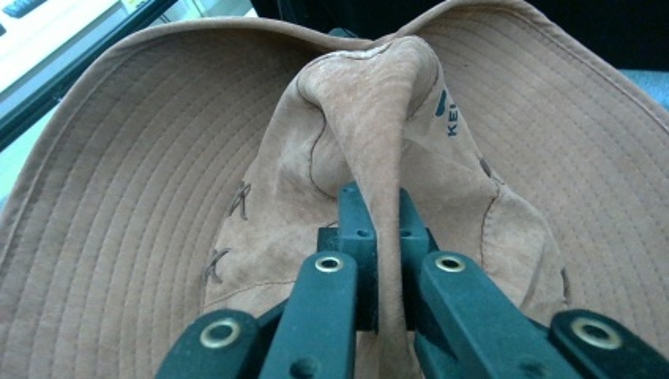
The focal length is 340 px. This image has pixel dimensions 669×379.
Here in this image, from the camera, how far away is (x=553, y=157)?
195 mm

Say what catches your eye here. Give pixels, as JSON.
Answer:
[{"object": "stitched brim", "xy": [127, 182]}]

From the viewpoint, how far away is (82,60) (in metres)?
0.865

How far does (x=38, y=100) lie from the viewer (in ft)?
2.698
